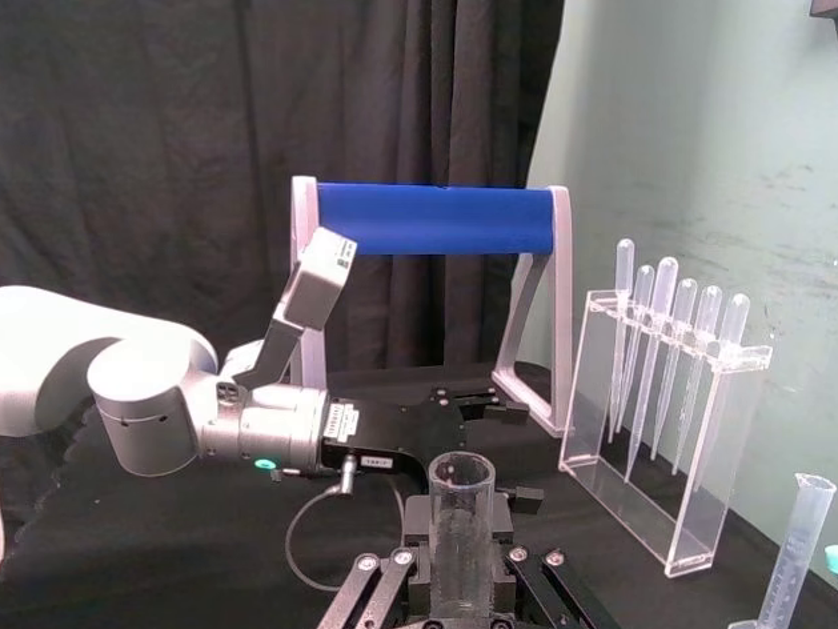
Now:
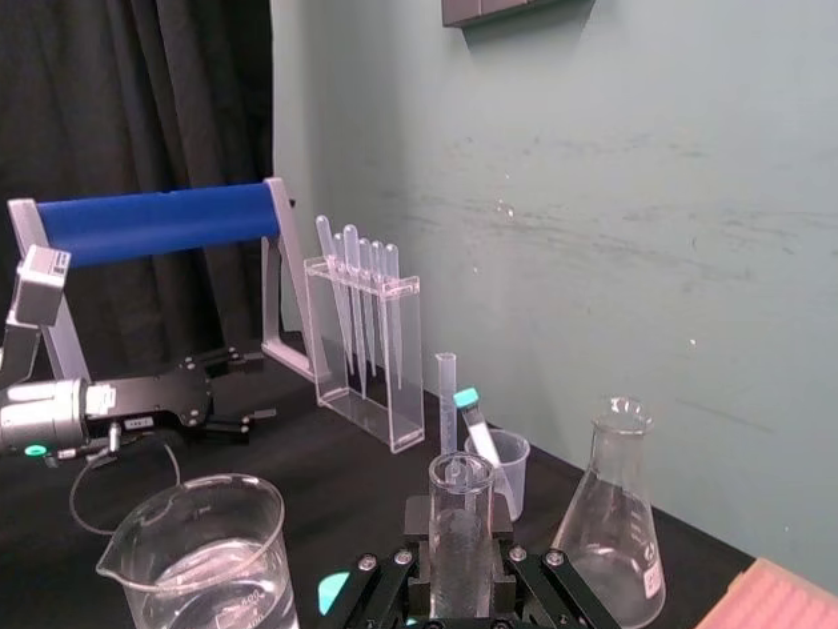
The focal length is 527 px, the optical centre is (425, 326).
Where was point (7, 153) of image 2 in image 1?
[291, 140]
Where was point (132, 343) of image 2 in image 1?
[355, 335]
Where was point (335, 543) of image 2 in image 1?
out of view
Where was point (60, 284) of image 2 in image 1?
[341, 281]
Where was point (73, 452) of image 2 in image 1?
[298, 472]
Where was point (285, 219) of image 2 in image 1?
[562, 235]
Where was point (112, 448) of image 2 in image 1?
[344, 488]
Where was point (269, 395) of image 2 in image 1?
[494, 439]
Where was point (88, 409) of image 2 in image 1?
[327, 431]
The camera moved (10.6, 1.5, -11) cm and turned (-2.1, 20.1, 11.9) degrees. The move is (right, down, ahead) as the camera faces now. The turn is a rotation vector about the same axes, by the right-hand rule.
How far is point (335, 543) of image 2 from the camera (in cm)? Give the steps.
Same point in image 1: out of view, so can't triangulate
Estimated depth: about 44.8 cm
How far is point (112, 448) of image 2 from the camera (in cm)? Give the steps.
Same point in image 1: (344, 488)
Lens distortion: small
Corrected for the turn = (344, 488) rotated by (2.1, -20.1, -11.9) degrees = (178, 519)
Disparity in y = 519 - 448 = 71 px
Pixels from centre = 519 - 326 = 193 px
Depth = (focal length * move down - pixels from centre * move ahead) / disparity = (527 * 1.5 - 193 * (-11)) / 71 = (790.5 - (-2123)) / 71 = 2913.5 / 71 = 41.0 cm
